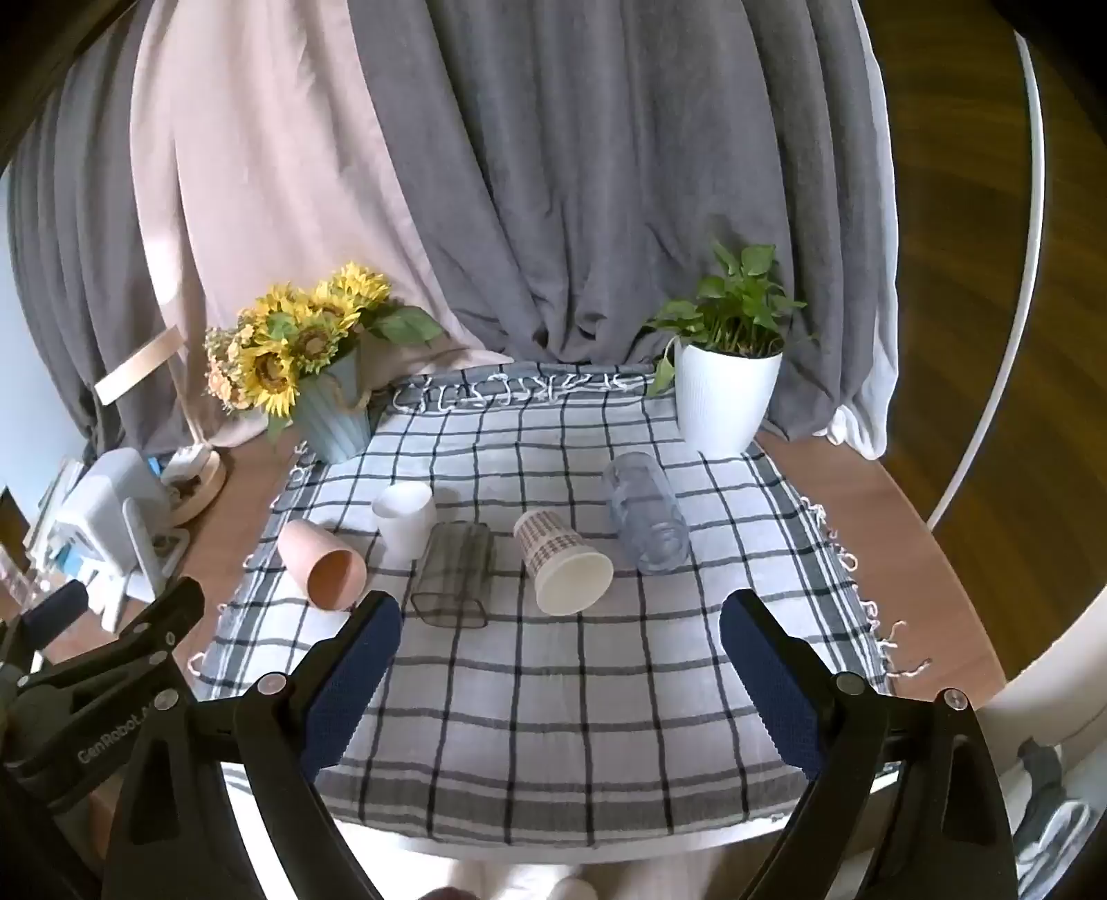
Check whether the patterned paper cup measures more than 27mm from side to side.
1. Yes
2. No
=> 1.
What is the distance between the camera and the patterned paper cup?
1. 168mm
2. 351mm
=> 2.
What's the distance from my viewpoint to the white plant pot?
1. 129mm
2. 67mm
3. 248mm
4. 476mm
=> 4.
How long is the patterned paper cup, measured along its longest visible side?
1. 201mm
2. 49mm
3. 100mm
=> 3.
